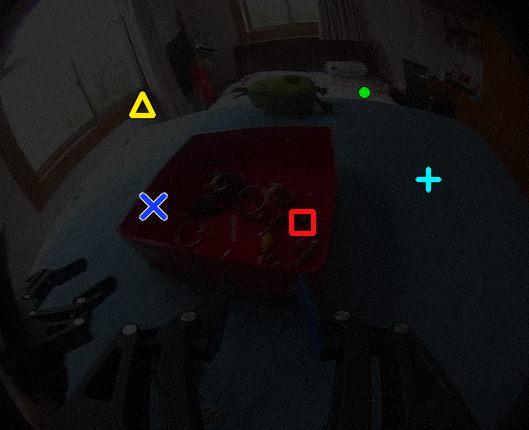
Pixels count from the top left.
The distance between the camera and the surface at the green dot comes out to 142 cm.
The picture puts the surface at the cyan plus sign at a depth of 25 cm.
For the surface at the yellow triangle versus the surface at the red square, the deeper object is the surface at the yellow triangle.
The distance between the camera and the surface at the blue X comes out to 27 cm.
